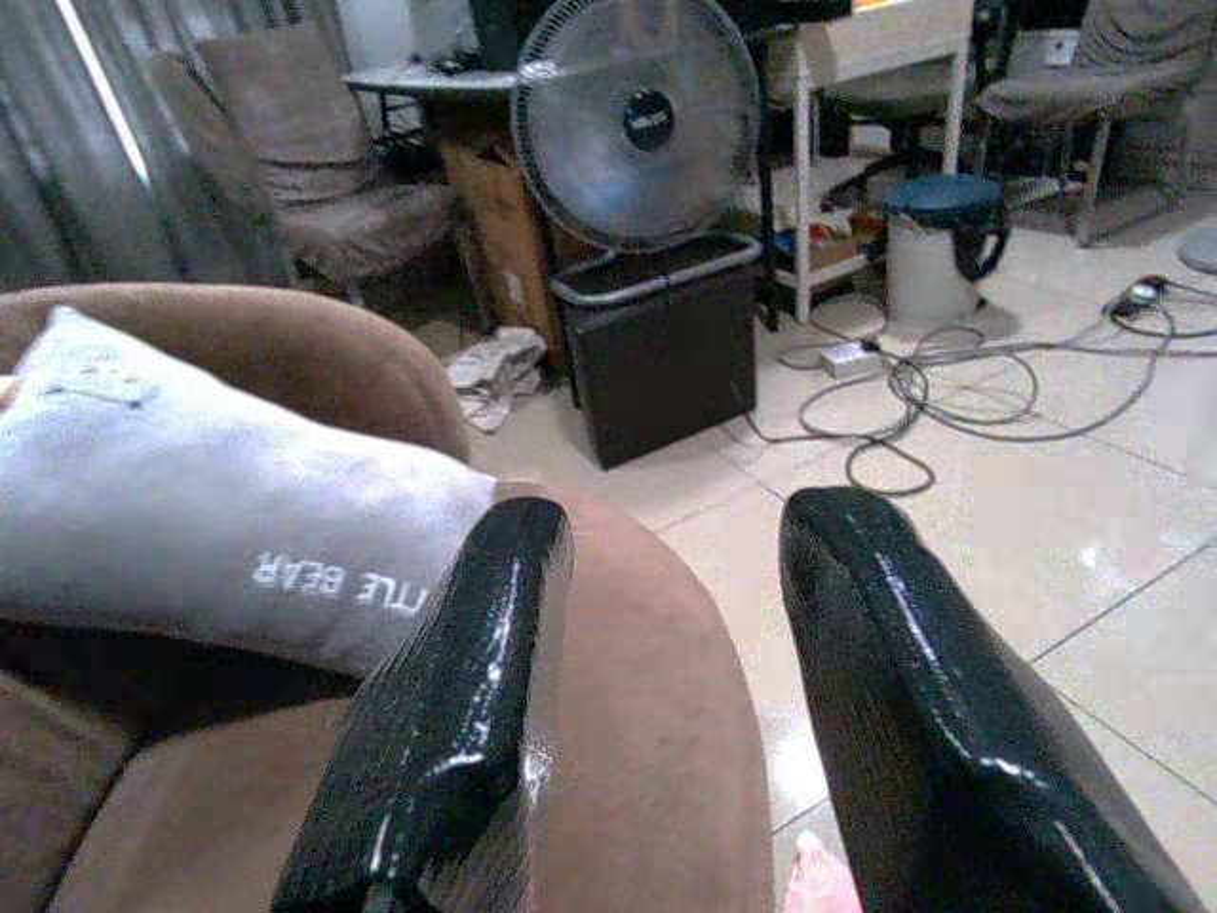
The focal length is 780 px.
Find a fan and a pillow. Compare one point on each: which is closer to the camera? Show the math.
Fan: at (636, 103), depth ~ 132.7 cm
Pillow: at (175, 505), depth ~ 55.6 cm
Comparison: 55.6 < 132.7
Answer: pillow
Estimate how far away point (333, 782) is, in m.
0.062
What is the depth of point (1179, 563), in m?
1.116
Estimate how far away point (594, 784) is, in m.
0.526
